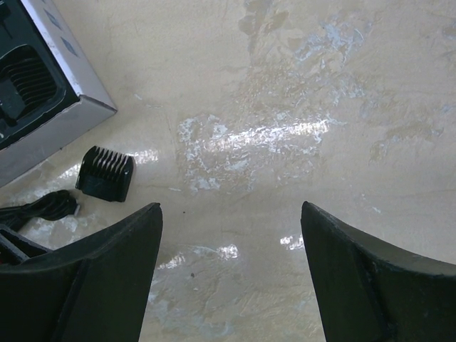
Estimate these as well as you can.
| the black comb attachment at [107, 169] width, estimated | 5.1 centimetres |
